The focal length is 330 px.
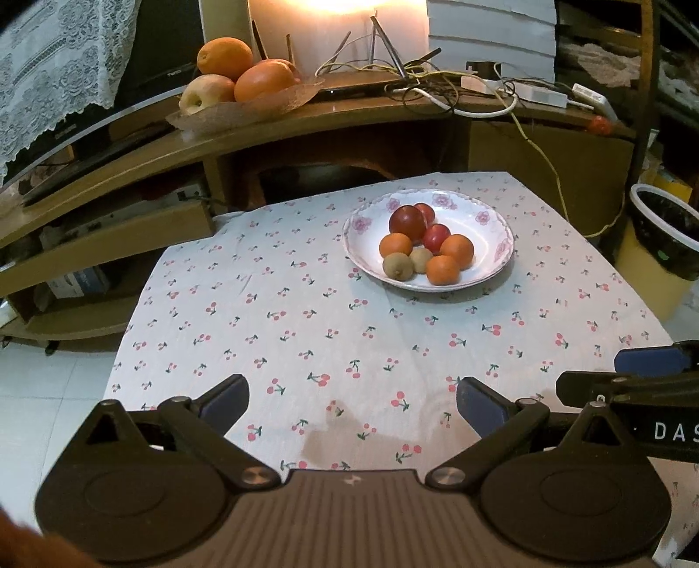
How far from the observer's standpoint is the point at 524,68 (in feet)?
2.02

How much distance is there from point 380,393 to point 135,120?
81.6cm

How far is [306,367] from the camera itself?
0.872 feet

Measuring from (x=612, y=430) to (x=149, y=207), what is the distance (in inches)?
22.16

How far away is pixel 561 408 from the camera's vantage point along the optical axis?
20.5cm

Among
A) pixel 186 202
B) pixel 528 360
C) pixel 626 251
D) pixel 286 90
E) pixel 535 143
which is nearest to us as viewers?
pixel 528 360

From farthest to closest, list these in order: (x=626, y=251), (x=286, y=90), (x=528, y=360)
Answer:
1. (x=626, y=251)
2. (x=286, y=90)
3. (x=528, y=360)

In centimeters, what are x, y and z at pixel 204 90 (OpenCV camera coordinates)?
(-19.4, -28.0, 32.8)

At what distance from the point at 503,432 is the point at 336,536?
0.05m

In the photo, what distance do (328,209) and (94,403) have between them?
64.8 cm

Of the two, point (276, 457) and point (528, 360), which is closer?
point (276, 457)

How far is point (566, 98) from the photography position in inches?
19.05

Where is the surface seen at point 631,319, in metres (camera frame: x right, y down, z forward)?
(0.291, 0.017, 0.245)

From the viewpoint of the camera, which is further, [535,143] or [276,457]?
[535,143]

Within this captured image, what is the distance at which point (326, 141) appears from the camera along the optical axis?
0.52 metres

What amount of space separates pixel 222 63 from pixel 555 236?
51.2 cm

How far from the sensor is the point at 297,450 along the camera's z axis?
0.698 feet

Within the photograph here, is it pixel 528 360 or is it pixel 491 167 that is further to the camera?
pixel 491 167

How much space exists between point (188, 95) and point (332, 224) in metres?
0.28

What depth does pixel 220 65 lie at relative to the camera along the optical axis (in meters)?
0.34

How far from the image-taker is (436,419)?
22.1 cm

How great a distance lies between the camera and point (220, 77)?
342 millimetres

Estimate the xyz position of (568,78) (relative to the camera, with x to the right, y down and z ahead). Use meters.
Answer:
(0.608, -0.629, 0.592)
